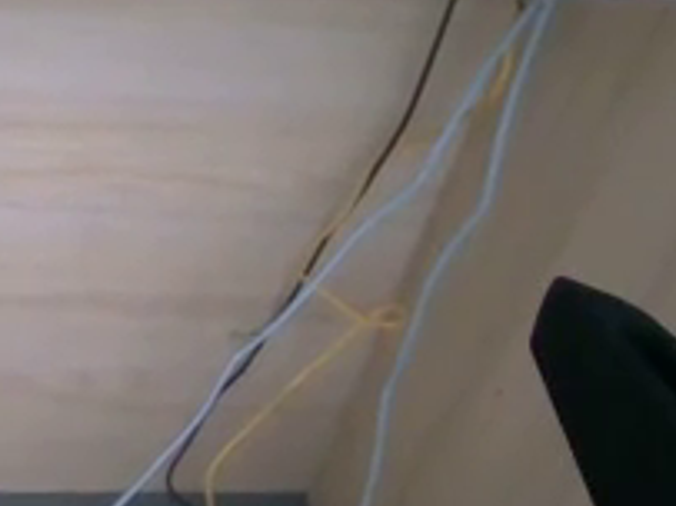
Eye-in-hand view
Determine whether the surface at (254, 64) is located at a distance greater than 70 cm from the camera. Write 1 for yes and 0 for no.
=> 1
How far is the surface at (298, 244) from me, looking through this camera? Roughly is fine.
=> Roughly 106 cm.
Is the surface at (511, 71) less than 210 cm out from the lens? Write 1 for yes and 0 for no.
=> 1
